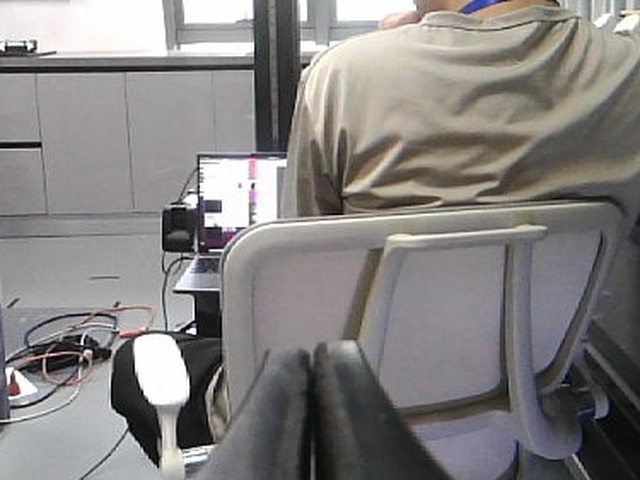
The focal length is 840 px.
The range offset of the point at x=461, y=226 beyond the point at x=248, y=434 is 0.696 m.
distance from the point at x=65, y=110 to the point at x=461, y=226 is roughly 3.275 m
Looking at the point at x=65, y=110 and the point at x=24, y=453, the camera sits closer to the point at x=24, y=453.
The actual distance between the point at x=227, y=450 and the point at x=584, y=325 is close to 0.932 m.
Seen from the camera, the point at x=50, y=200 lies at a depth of 3.889 m.
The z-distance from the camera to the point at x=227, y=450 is 0.090 m.
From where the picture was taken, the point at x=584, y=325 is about 0.967 m away.
